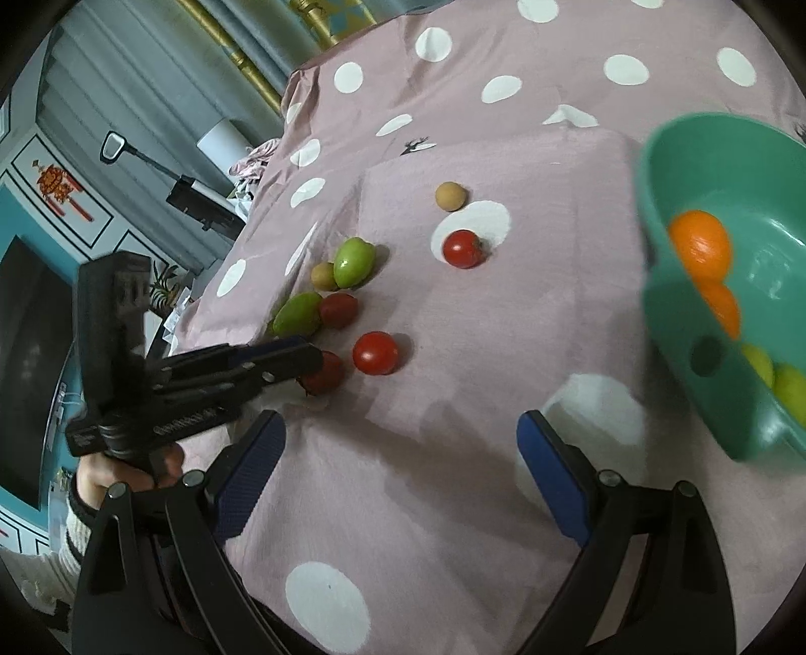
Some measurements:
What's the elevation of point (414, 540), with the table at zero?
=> 23 mm
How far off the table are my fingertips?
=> 43 mm
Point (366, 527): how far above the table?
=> 17 mm
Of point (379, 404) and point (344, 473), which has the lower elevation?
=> point (379, 404)
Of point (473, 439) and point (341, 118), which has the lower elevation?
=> point (473, 439)
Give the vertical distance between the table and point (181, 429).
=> 99 mm
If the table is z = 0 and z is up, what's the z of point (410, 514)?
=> 29 mm
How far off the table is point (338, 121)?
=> 38 mm
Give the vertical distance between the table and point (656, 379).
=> 35 mm
